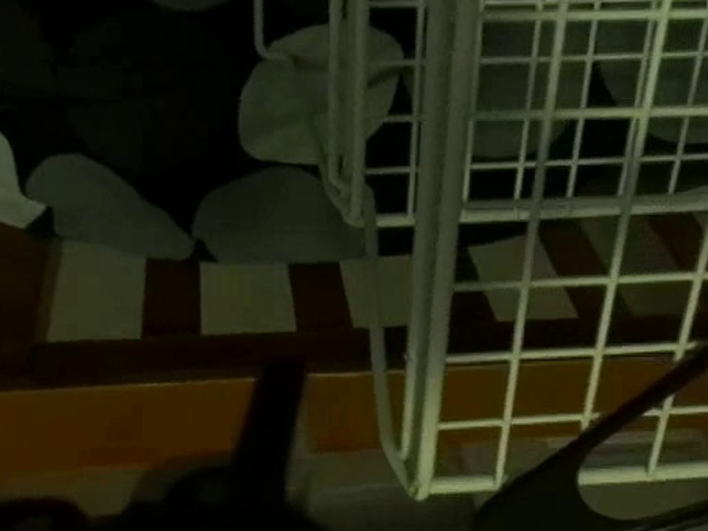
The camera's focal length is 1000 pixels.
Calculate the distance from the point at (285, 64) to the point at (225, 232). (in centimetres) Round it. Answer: approx 12 centimetres
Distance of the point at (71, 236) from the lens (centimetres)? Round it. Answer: Maybe 69 centimetres.
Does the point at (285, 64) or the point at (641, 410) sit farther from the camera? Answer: The point at (285, 64), I'd say.
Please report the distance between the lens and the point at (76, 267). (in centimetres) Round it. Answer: Estimated at 70 centimetres.
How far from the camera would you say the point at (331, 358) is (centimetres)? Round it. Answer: It's 63 centimetres away.
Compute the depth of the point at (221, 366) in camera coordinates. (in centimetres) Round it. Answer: It's roughly 61 centimetres from the lens.
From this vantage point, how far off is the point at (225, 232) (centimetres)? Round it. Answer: About 66 centimetres from the camera.
